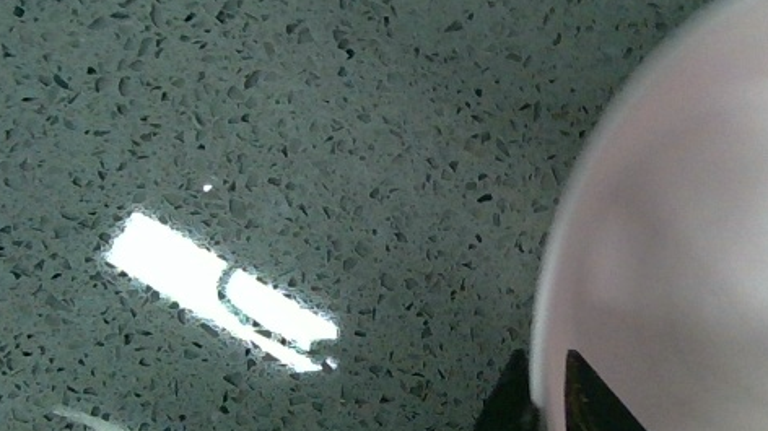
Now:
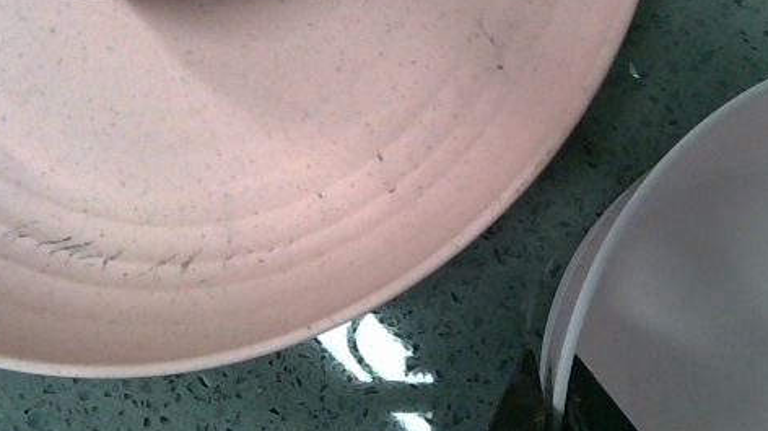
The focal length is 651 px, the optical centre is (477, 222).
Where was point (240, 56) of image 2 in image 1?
out of view
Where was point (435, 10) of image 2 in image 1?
out of view
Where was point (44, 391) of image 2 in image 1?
out of view
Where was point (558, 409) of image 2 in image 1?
on the gripper
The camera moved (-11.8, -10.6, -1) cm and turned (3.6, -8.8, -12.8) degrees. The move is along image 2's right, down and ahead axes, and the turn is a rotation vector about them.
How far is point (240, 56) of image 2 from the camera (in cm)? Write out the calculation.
In image 1: out of view, so can't triangulate
Estimated depth ≈ 15.4 cm
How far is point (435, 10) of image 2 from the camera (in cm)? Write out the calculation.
In image 1: out of view, so can't triangulate
Estimated depth ≈ 15.4 cm
